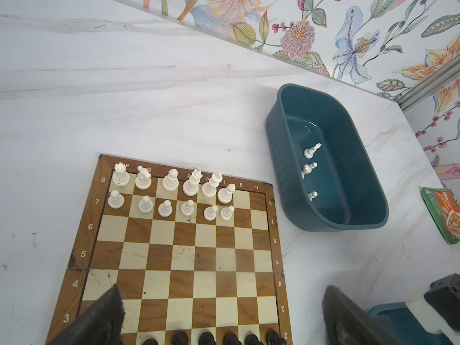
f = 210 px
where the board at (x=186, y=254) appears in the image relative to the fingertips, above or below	above
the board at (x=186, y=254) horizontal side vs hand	left
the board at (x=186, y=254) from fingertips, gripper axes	left: 4.0 cm, down: 8.9 cm, forward: 11.6 cm
